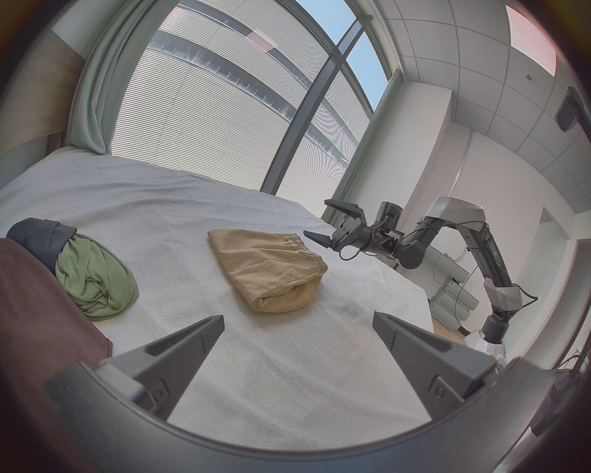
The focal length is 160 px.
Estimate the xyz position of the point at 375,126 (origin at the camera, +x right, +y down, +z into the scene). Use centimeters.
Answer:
(106.3, -144.9, 170.7)

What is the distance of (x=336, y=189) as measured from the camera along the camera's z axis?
2031 mm

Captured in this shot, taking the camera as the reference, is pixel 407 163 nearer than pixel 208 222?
No

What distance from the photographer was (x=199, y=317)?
0.623ft

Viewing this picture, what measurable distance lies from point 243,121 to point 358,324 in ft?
4.57

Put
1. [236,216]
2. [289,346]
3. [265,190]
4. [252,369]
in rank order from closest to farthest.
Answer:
[252,369]
[289,346]
[236,216]
[265,190]

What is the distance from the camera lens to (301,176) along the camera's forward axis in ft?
5.31

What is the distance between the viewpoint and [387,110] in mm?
1658

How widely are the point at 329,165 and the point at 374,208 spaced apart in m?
0.78

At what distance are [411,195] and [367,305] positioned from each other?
1852mm

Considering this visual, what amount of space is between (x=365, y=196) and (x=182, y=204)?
6.684 ft

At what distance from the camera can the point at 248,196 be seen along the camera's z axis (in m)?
0.98

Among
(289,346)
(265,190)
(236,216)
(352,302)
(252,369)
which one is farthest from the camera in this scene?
(265,190)

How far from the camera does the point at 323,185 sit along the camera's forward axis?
1900 mm

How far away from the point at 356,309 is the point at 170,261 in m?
0.44

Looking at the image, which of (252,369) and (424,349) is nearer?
(424,349)

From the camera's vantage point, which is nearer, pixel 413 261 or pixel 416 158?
pixel 413 261

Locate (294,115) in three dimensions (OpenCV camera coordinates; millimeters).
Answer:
(-11, -1134, 1276)

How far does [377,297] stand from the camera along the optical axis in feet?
1.65

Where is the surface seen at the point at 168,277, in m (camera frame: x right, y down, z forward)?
(-0.208, 0.067, 0.216)

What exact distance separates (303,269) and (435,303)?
253.3 cm

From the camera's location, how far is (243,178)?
1.32m

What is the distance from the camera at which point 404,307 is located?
1.709 feet
